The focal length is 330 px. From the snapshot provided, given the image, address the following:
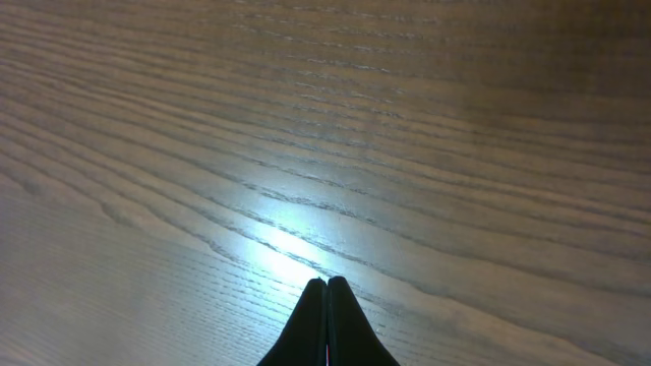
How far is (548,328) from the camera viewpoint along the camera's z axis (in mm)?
164

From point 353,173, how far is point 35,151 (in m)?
0.243

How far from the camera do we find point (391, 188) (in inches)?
6.75

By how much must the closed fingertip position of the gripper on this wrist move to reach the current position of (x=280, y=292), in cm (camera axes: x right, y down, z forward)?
(-2.6, 3.5, 11.2)

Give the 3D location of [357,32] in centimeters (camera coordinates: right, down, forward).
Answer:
(1.7, -7.3, 16.0)

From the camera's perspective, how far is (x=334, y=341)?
63 millimetres

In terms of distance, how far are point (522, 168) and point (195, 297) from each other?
0.706 feet

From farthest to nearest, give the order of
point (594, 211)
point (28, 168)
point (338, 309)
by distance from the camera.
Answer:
point (28, 168)
point (594, 211)
point (338, 309)

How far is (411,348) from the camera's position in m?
0.189

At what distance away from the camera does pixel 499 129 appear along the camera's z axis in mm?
150

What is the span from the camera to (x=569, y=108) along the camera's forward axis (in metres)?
0.141

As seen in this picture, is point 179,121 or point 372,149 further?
point 179,121

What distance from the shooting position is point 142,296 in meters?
0.246

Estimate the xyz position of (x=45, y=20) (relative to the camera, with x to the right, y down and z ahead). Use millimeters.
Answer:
(-182, -106, 215)

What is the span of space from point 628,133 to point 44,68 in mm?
336

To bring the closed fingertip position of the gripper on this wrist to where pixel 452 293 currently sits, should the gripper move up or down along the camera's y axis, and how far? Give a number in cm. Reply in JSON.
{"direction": "down", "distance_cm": 2.5}

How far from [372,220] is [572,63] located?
113 millimetres

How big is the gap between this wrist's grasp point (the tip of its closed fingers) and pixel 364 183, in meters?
0.090

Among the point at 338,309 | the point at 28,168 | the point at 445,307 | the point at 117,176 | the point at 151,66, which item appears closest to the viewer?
the point at 338,309

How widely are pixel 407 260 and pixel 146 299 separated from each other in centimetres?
19.5

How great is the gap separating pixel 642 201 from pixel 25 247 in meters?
0.412

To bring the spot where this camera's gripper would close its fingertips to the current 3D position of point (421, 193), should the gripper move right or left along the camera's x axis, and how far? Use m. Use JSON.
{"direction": "right", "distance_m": 0.051}

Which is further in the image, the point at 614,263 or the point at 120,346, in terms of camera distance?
the point at 120,346

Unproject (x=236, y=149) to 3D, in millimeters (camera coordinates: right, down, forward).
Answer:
(-50, -19, 194)

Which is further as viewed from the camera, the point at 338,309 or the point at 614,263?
the point at 614,263

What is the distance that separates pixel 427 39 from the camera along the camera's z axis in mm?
151

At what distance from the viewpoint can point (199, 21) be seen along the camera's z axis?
0.182 m
